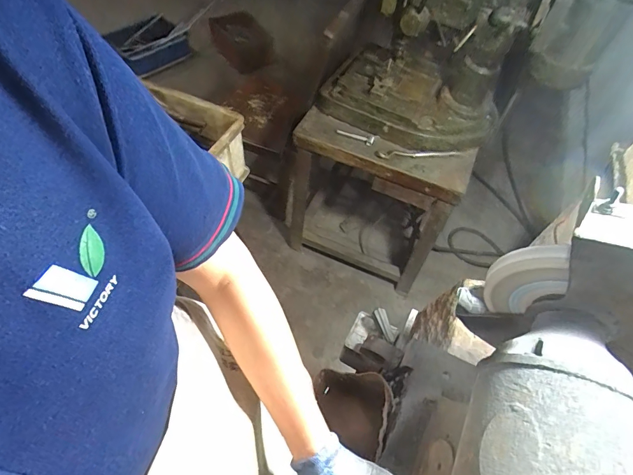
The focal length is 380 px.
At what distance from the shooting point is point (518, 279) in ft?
1.47

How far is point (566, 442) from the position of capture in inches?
11.96

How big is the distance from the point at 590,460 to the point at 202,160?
0.39 m

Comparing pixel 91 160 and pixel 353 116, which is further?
pixel 353 116

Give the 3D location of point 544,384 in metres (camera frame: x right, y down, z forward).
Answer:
(0.205, 0.132, 0.338)

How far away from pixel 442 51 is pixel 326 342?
1142mm

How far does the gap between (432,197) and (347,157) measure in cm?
27.4

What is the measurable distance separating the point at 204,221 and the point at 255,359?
0.16m

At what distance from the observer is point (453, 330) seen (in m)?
0.78

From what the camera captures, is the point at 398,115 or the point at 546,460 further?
the point at 398,115

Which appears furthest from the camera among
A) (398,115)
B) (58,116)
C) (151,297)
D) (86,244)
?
(398,115)

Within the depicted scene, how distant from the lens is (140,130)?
0.23 meters

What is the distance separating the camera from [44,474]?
184mm

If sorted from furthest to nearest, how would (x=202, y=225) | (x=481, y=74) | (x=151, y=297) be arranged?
(x=481, y=74) → (x=202, y=225) → (x=151, y=297)

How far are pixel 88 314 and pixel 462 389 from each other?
54.3cm

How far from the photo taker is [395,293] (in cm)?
158.8

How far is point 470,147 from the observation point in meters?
1.11

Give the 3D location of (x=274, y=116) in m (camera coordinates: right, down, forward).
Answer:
(-0.161, -0.461, 1.429)

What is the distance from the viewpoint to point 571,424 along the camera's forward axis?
310mm

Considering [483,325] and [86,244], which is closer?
[86,244]

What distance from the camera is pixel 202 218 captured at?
11.30 inches

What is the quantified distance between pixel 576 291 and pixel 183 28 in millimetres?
2667

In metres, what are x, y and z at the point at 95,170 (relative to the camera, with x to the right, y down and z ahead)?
(-0.113, -0.034, 0.191)
